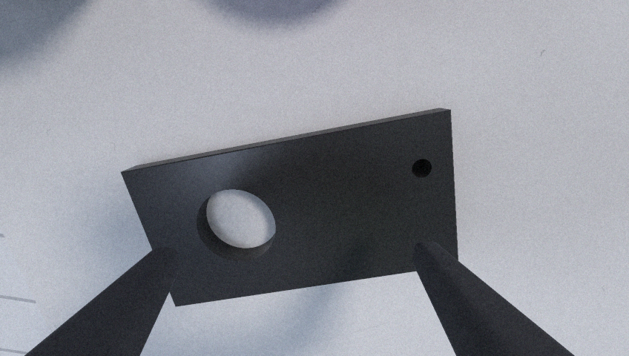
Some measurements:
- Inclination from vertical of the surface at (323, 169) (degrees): 90
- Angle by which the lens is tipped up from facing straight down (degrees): 17
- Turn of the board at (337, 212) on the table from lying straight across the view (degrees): 11
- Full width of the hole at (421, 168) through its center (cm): 0.8
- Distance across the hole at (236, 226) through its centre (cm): 3.5
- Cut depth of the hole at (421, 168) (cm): 1.0
